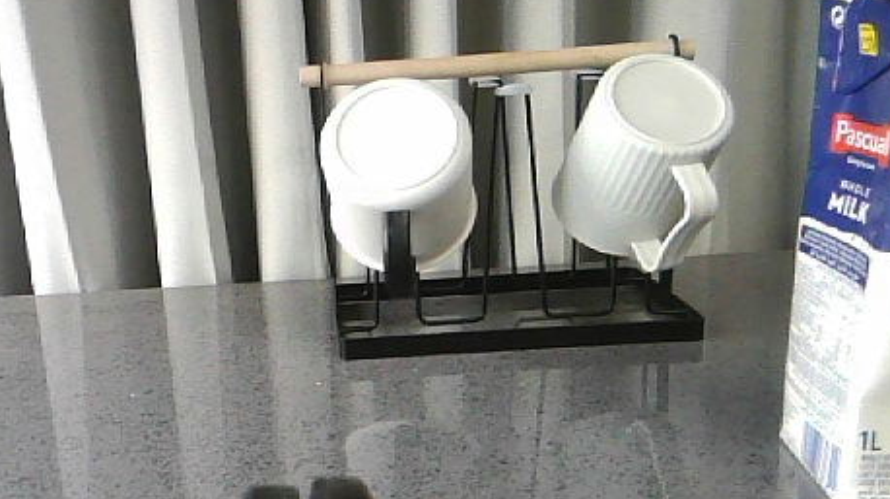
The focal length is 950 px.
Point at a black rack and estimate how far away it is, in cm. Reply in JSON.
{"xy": [595, 301], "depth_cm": 66.2}
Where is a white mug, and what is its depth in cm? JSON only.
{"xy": [634, 195], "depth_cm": 54.9}
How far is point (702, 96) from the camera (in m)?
0.533
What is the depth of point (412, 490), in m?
0.434
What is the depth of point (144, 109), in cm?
75.5
